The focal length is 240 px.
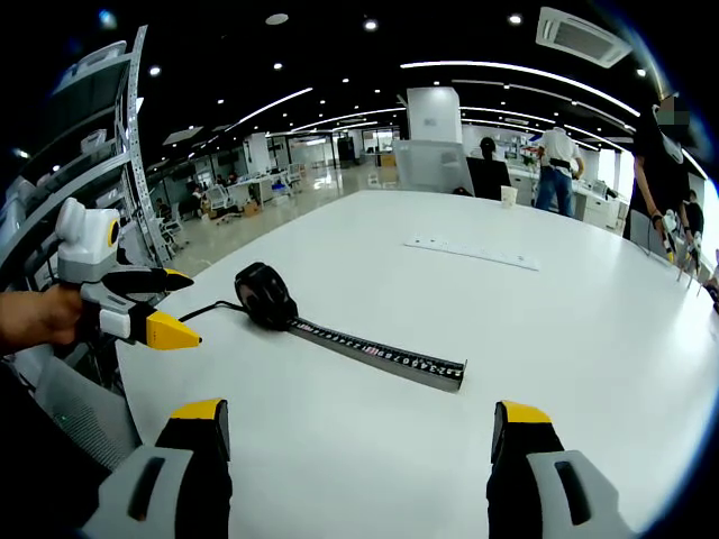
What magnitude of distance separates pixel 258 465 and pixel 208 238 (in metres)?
4.297

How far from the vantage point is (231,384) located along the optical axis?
233 millimetres

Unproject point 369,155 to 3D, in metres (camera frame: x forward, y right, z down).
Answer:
(5.079, 0.161, -3.139)

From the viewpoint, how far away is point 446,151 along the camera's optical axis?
44.07 inches

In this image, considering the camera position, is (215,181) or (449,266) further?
(215,181)

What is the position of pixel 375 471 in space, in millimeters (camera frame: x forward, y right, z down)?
(150, 11, 149)

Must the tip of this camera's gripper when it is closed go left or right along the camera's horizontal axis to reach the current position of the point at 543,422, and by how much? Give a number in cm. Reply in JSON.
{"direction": "right", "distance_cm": 7.4}

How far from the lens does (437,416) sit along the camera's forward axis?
187 mm

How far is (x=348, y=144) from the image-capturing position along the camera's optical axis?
5.100 metres

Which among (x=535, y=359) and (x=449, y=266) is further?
(x=449, y=266)

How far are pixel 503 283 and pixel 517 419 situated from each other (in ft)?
1.045

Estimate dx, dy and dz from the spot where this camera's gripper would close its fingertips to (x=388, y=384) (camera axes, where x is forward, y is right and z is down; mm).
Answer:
(98, 22, 37)

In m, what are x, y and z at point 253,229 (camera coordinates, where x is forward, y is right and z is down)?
(3.359, -1.697, -0.888)

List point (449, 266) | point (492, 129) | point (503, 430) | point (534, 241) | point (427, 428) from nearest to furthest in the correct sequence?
point (503, 430), point (427, 428), point (449, 266), point (534, 241), point (492, 129)

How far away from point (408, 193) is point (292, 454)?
0.973 meters

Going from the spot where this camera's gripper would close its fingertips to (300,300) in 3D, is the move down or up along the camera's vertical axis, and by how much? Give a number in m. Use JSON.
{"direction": "up", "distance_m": 0.040}

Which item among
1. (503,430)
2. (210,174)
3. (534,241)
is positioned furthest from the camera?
(210,174)

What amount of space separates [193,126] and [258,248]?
220.90 inches

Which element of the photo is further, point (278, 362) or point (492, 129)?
point (492, 129)

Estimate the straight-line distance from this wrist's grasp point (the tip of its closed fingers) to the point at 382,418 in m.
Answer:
0.090

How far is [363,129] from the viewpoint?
5.005 metres

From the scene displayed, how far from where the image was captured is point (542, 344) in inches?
9.00

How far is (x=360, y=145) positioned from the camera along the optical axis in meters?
5.134

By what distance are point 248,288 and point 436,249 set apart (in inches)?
13.94

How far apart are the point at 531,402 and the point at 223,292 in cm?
52.7

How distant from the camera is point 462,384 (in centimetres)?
20.9

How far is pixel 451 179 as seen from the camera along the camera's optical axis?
116.8 cm
